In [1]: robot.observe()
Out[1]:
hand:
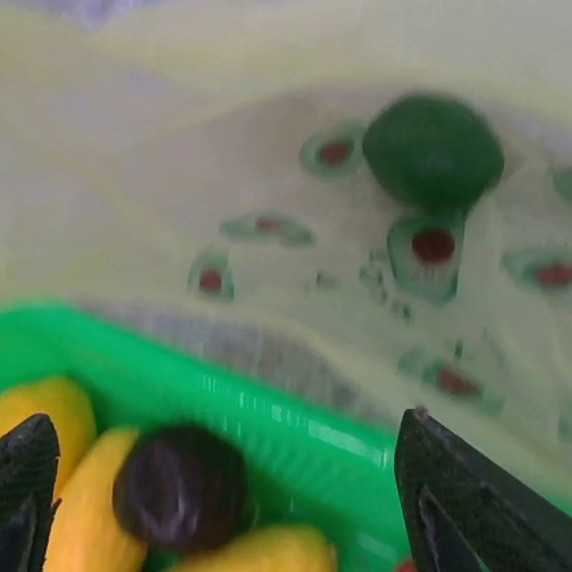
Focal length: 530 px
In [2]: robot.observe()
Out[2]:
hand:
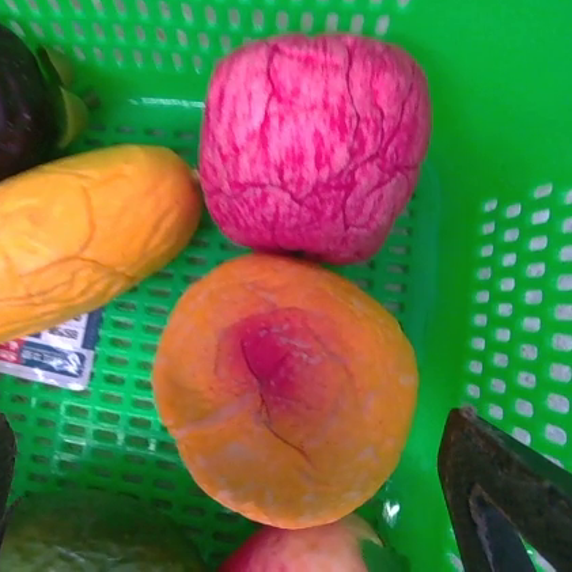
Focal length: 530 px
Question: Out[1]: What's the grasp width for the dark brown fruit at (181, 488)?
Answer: 6.0 cm

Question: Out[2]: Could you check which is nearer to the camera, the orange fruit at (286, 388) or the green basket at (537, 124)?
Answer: the orange fruit

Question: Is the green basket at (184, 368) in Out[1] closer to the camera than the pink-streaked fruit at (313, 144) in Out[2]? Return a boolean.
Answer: false

